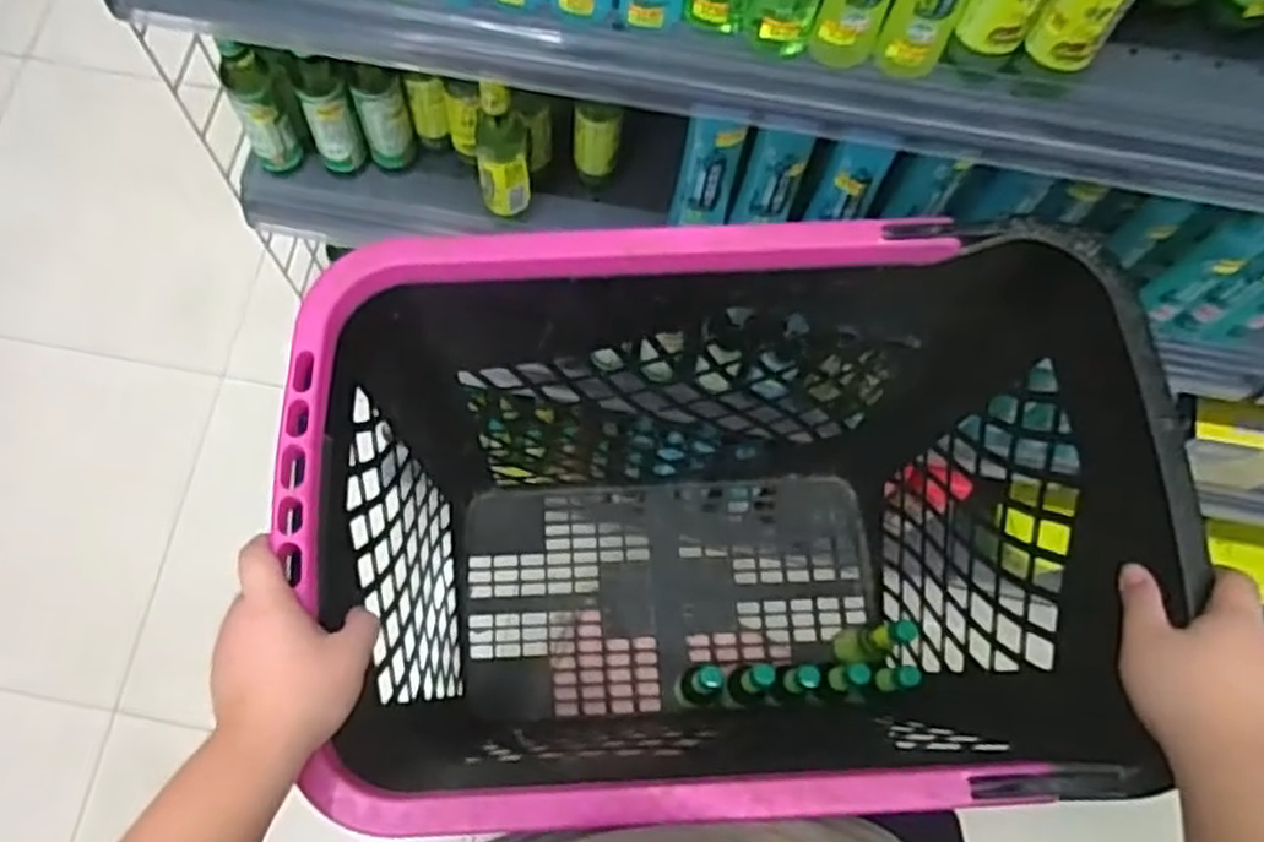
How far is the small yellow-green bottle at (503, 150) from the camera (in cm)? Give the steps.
Opposite edges: (496, 82), (506, 220)
Actual size ≈ 10.7 cm
Size in the image = √((506 - 496)² + (220 - 82)²) = 138 px
Focal length ≈ 870 px
Distance = focal length · actual size / size in the image = 870 · 10.7 / 138 = 67.5 cm
